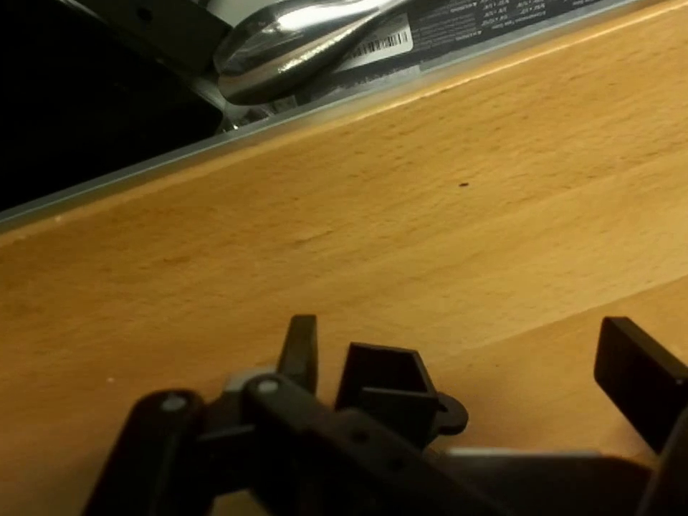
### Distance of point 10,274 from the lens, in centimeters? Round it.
About 20 cm.

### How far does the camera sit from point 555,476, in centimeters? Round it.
9 cm.

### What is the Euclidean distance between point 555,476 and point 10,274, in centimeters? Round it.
Just about 20 cm.

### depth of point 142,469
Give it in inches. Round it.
Maybe 4 in.

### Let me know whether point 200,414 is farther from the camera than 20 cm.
No.

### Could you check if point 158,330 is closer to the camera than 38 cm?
Yes.

